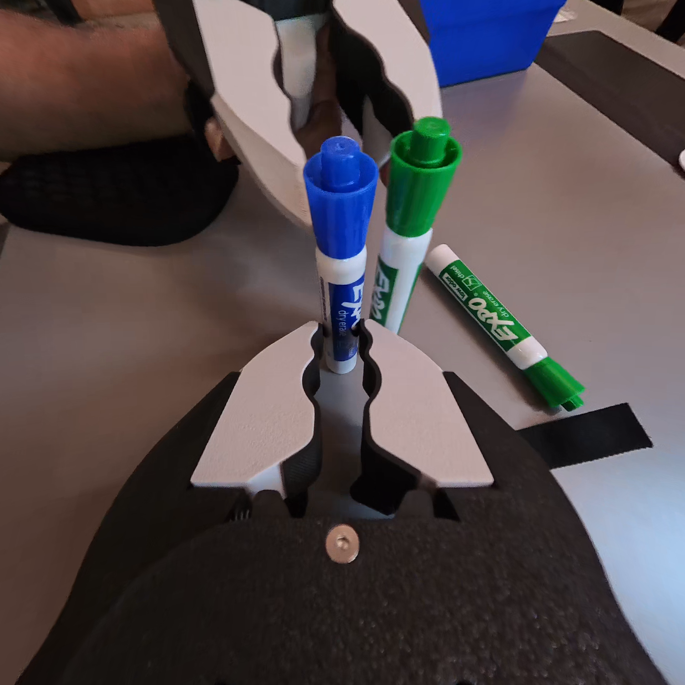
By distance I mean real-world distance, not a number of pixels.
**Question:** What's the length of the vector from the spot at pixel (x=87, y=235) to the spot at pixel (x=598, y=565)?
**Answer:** About 315 millimetres, straight-line.

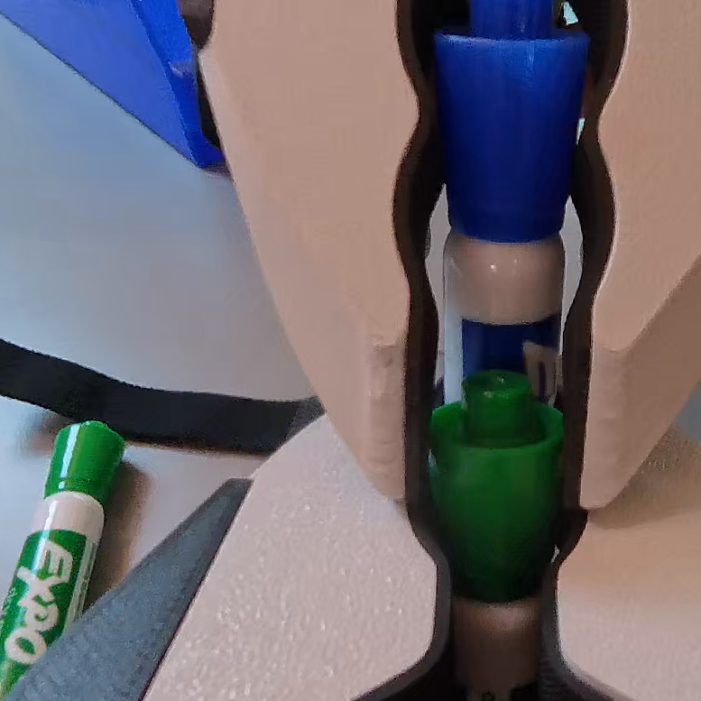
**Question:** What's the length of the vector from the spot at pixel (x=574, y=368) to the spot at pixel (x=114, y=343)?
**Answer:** About 235 millimetres, straight-line.

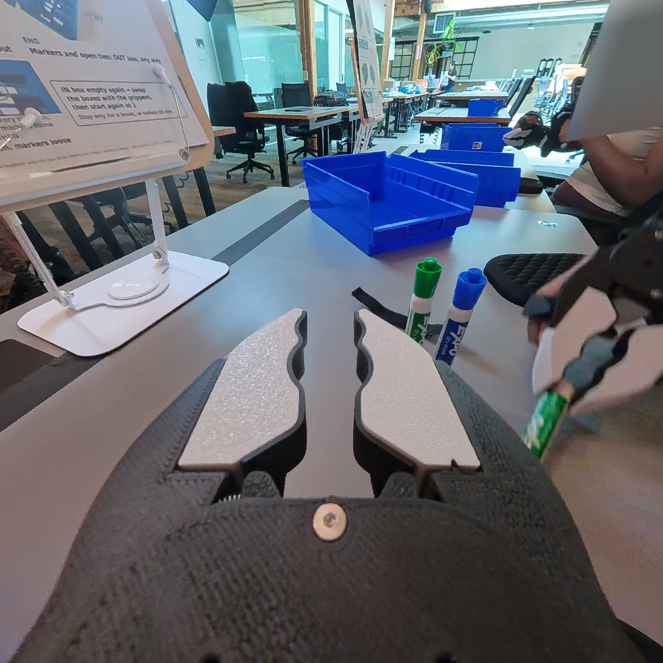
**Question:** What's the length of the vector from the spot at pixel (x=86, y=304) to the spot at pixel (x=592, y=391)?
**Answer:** About 543 millimetres, straight-line.

